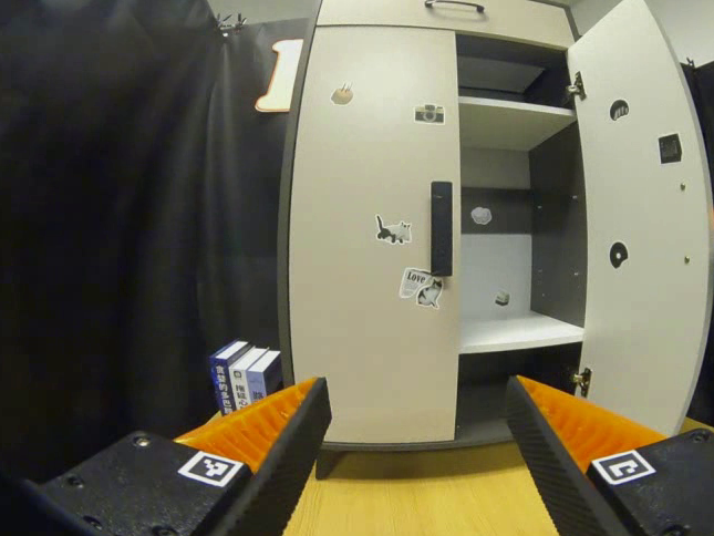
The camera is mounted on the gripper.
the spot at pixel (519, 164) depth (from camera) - 76.2 centimetres
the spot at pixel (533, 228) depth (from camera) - 76.6 centimetres
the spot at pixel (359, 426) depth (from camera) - 54.1 centimetres
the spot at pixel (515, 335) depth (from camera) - 56.7 centimetres
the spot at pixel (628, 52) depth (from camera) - 28.8 centimetres
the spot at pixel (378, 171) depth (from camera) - 49.1 centimetres
